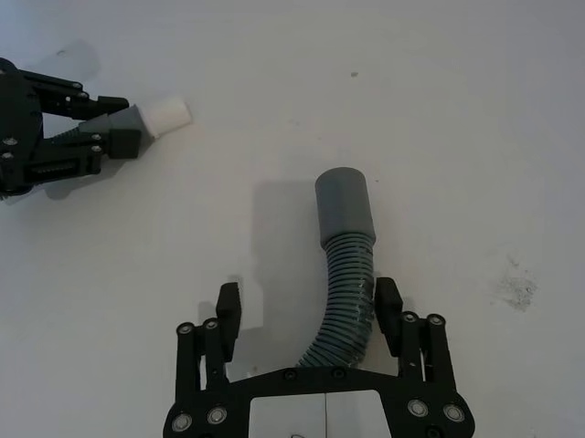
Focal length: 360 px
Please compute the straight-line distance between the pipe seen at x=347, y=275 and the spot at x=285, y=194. I'd say 0.073 m.
